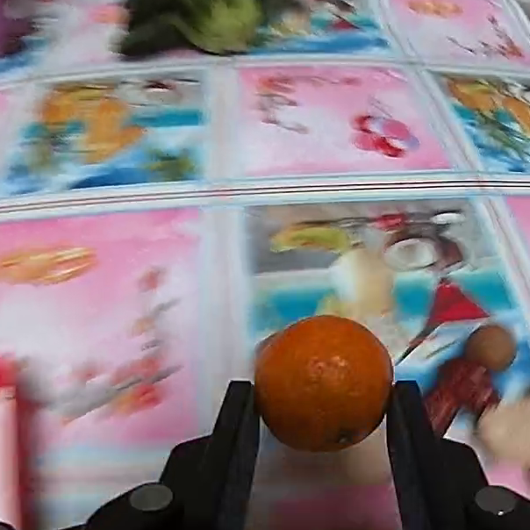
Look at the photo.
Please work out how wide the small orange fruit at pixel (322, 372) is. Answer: roughly 0.030 m
